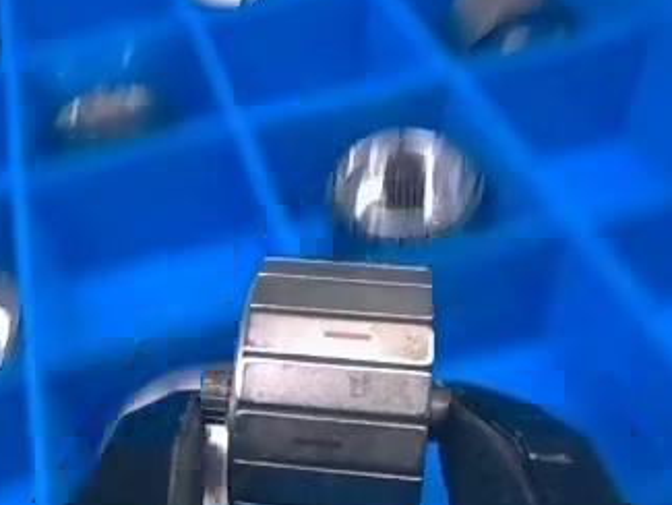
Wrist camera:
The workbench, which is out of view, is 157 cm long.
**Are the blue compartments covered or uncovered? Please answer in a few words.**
Uncovered, open at the top

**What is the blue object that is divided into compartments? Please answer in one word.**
Tray

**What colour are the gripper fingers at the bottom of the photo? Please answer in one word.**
Black

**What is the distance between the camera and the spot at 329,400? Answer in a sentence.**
The distance from the camera to the spot at 329,400 comes out to 9.8 cm.

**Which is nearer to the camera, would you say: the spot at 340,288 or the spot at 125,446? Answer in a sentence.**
Between the spot at 125,446 and the spot at 340,288, the nearer to the camera turns out to be the spot at 125,446.

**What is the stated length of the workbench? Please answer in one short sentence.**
The workbench is 157 cm long.

